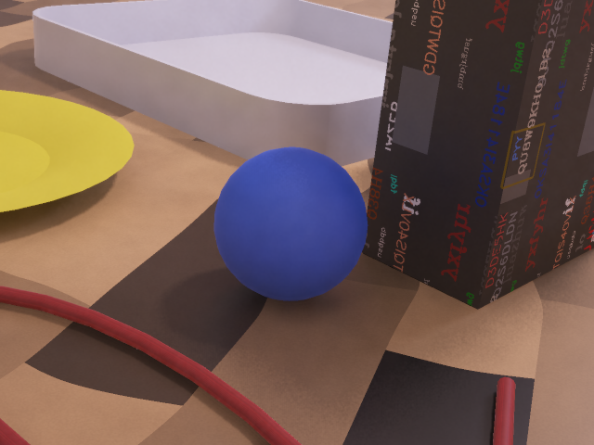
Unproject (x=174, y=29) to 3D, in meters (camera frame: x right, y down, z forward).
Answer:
(-0.104, -0.164, 0.698)

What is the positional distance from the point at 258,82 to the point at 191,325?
33.5cm

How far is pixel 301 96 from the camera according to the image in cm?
56.9

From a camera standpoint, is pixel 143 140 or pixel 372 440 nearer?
pixel 372 440

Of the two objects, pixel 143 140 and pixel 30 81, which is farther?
pixel 30 81

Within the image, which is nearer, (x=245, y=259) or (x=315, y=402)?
(x=315, y=402)

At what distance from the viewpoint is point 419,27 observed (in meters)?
0.306

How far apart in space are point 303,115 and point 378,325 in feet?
0.536

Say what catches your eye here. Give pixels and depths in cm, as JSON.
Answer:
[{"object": "tray", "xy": [236, 55], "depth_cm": 66.9}]

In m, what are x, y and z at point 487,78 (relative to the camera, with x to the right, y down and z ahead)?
(0.067, -0.051, 0.291)

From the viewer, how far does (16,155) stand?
413 millimetres

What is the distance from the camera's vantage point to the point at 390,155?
330mm

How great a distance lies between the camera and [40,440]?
8.90 inches

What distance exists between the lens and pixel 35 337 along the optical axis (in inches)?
10.72

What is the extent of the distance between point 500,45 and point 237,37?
478 mm

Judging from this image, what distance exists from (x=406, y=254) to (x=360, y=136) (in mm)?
136

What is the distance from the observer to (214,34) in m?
0.732

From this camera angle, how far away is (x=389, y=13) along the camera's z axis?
95.3 centimetres
